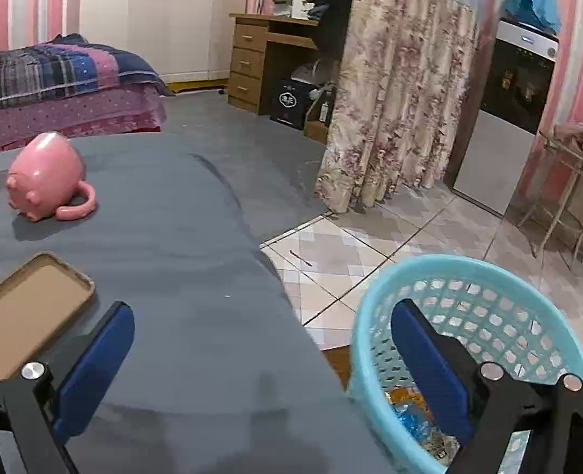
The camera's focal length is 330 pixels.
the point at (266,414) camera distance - 177 millimetres
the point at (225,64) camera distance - 2780 millimetres
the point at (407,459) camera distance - 151 millimetres
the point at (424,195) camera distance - 1621 millimetres
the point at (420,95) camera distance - 1165 millimetres
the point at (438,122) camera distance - 1342 millimetres
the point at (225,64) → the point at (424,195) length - 2243 millimetres
